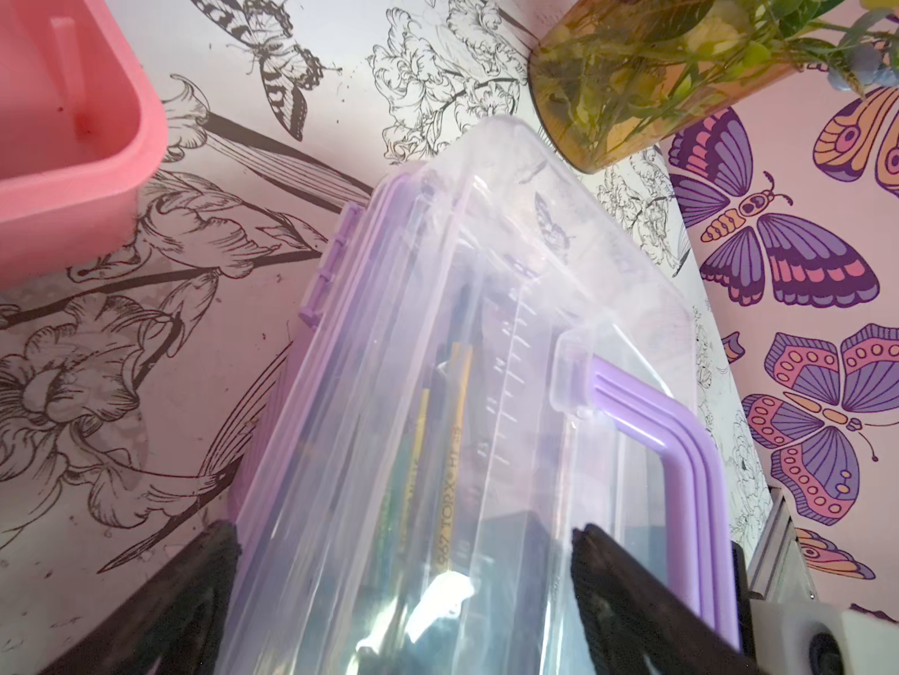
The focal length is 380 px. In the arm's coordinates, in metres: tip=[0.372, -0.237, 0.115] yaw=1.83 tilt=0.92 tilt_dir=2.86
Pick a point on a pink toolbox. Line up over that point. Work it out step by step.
Pink toolbox: pixel (1, 222)
Where the gripper would land: (282, 498)
Error right in the picture ≈ -0.096 m
Error up in the picture ≈ 0.072 m
Picture right, in the arm's axes = (cos(yaw), sin(yaw)) = (cos(1.83), sin(1.83)) = (-0.256, 0.967)
Picture up, in the arm's axes = (-sin(yaw), cos(yaw)) = (-0.967, -0.256)
Move = error right · picture right + error up · picture up = -0.096 · (-0.256, 0.967) + 0.072 · (-0.967, -0.256) = (-0.045, -0.111) m
Target = tip + move = (0.372, -0.237) + (-0.045, -0.111) = (0.327, -0.348) m
Length of the move = √((-0.045)² + (-0.111)²) = 0.120 m
Already lined up (within 0.02 m)? 0.120 ≥ 0.02, so no
